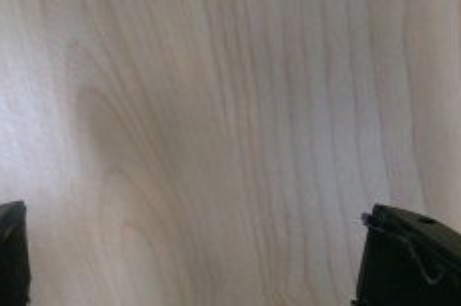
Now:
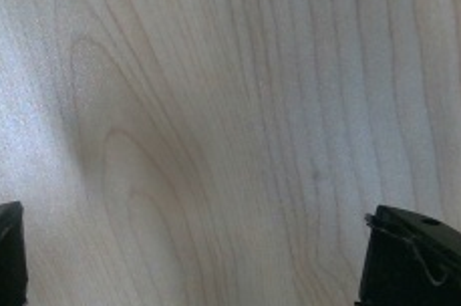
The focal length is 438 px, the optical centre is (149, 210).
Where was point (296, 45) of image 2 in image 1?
[274, 105]
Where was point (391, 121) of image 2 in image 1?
[354, 173]
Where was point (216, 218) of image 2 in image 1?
[198, 249]
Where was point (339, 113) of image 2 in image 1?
[309, 164]
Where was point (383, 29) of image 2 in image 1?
[349, 95]
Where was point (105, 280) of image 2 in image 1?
[97, 300]
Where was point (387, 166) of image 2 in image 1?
[350, 211]
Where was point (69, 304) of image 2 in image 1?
out of view
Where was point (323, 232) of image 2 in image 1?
[292, 266]
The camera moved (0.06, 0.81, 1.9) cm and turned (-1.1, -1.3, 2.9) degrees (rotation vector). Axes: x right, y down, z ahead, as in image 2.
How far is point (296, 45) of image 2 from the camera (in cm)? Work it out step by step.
Match in image 1: (274, 105)
Lens distortion: small
Corrected for the turn = (274, 105) rotated by (1.1, 1.3, -2.9) degrees = (280, 89)
Shift in y = 89 − 45 = 44 px
Pixels from centre = 89 − 210 = -121 px
Depth = (focal length × move down − pixels from centre × move ahead) ÷ shift = (438 × 0.81 − (-121) × 1.9) ÷ 44 = (354.78 − (-229.9)) ÷ 44 = 584.68 ÷ 44 = 13.3 cm
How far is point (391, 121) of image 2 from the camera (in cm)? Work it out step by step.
Match in image 1: (354, 173)
Lens distortion: small
Corrected for the turn = (354, 173) rotated by (1.1, 1.3, -2.9) degrees = (364, 153)
Shift in y = 153 − 121 = 32 px
Pixels from centre = 153 − 210 = -57 px
Depth = (focal length × move down − pixels from centre × move ahead) ÷ shift = (438 × 0.81 − (-57) × 1.9) ÷ 32 = (354.78 − (-108.3)) ÷ 32 = 463.08 ÷ 32 = 14.5 cm
